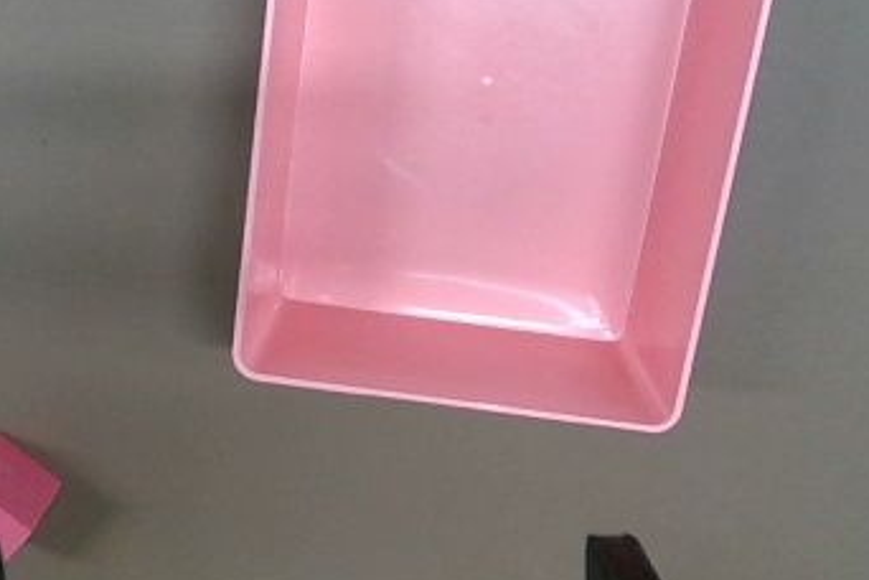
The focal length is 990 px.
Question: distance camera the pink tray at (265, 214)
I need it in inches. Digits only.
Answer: 21.3

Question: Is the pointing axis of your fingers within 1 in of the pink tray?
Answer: No.

